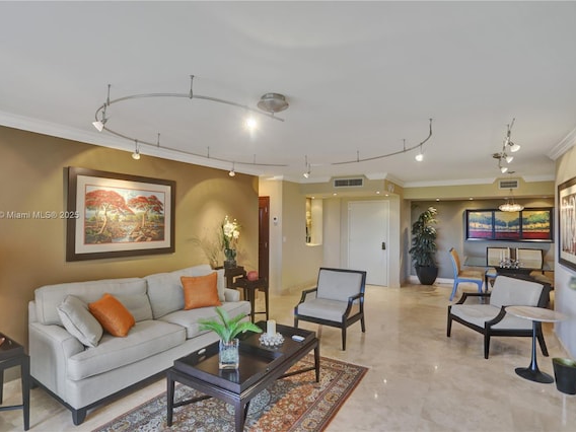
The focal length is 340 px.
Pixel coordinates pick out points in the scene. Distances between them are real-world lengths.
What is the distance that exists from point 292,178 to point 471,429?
17.2 ft

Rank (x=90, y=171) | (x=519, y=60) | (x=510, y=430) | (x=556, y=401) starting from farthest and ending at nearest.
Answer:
1. (x=90, y=171)
2. (x=556, y=401)
3. (x=510, y=430)
4. (x=519, y=60)

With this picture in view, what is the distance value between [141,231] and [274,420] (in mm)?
2673

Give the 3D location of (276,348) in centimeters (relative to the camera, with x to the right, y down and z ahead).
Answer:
(-10, 109, 281)

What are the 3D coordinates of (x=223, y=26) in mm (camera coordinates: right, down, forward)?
(-323, -942, 1690)

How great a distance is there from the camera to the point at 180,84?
2345mm

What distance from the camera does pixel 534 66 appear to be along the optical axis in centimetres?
215

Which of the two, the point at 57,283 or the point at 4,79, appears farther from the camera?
the point at 57,283

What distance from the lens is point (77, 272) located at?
3.50 m

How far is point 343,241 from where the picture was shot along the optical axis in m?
8.46

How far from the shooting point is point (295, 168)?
5.91 m

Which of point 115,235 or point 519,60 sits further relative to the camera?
point 115,235

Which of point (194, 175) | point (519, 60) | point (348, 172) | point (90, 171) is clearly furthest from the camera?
point (348, 172)

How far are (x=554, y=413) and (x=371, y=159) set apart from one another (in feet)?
11.1

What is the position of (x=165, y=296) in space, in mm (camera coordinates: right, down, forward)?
(-1369, 901, 3765)

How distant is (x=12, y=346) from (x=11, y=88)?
6.20 ft

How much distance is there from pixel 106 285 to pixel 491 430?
11.4 ft

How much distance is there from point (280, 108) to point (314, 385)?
7.89ft

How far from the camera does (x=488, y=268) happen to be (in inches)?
310

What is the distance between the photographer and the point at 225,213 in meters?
5.43

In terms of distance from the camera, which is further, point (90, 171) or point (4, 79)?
point (90, 171)

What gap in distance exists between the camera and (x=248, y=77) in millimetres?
2239

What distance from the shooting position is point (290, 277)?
7008 mm
